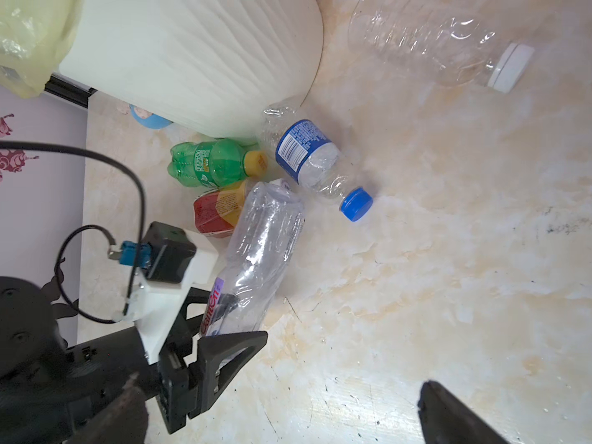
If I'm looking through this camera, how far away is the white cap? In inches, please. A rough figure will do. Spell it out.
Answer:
nine inches
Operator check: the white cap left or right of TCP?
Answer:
right
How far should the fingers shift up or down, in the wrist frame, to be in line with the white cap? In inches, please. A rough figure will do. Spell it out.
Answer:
four inches up
